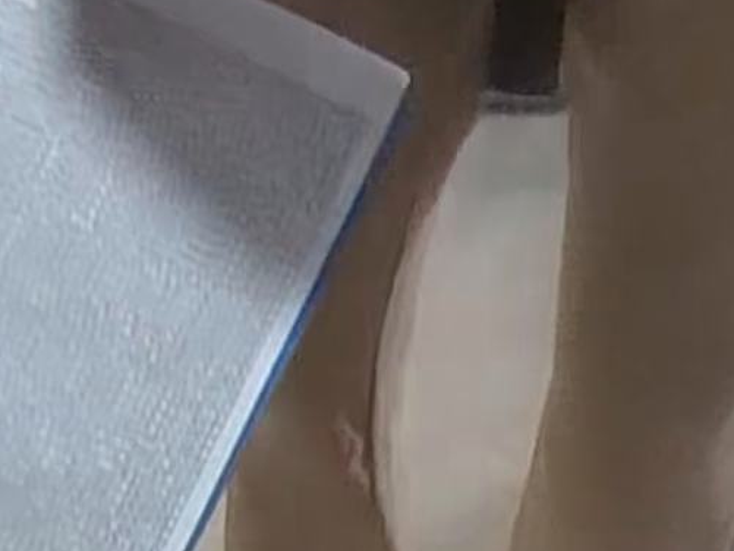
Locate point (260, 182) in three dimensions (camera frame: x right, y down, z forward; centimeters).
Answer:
(-3.8, -3.3, 40.9)

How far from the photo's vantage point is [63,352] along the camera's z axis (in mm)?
390

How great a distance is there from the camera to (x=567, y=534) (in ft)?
1.805

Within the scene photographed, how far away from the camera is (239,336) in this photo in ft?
1.320

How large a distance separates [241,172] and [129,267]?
0.052 meters

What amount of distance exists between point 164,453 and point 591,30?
10.34 inches

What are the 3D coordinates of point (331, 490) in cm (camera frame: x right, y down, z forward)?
(-2.0, 12.6, 66.8)

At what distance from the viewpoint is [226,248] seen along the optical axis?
405mm

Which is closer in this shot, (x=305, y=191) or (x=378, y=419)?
(x=305, y=191)

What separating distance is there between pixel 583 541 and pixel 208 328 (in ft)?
0.766

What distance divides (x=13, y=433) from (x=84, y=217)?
0.260 feet

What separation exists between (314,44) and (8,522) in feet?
0.654

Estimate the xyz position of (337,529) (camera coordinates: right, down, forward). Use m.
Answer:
(-0.017, 0.152, 0.680)

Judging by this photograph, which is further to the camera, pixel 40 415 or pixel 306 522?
pixel 306 522

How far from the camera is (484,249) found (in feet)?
4.060

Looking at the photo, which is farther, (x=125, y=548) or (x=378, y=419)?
(x=378, y=419)

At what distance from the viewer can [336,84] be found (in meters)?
0.415

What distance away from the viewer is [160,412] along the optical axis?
0.394 meters

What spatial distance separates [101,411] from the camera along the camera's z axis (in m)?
0.390

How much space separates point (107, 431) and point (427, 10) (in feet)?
0.814

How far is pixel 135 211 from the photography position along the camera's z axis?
1.317 ft
